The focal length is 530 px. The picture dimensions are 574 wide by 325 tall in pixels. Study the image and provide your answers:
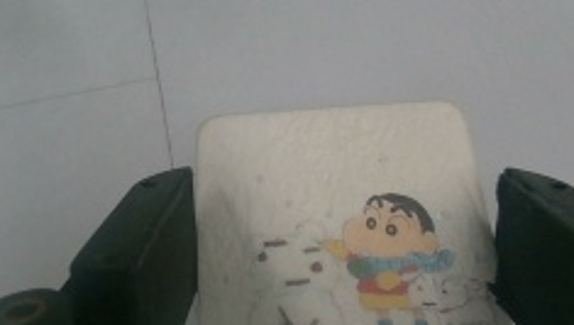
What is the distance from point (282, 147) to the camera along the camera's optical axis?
9.3 cm

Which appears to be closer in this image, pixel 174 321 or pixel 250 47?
pixel 174 321

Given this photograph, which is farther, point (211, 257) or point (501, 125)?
point (501, 125)

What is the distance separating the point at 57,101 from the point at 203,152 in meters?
0.086

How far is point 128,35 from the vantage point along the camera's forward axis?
0.558ft

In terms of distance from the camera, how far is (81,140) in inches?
6.02

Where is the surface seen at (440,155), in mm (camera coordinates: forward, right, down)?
(93, 27, -1)

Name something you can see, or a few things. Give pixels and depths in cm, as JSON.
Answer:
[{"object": "white square tile", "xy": [321, 172], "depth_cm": 9.1}]

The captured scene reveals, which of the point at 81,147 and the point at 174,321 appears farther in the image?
the point at 81,147

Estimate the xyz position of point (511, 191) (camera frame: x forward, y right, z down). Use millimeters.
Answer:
(83, 36, 5)

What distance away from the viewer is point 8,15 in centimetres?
17.4

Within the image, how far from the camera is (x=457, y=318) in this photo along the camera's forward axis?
0.264 ft

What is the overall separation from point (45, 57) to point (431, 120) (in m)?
0.125

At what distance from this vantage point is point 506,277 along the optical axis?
8.3 centimetres

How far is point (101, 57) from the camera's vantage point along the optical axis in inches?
6.54

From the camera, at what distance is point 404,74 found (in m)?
0.163

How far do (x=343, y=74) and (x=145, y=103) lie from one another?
0.060 meters

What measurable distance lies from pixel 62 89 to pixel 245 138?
0.091 meters
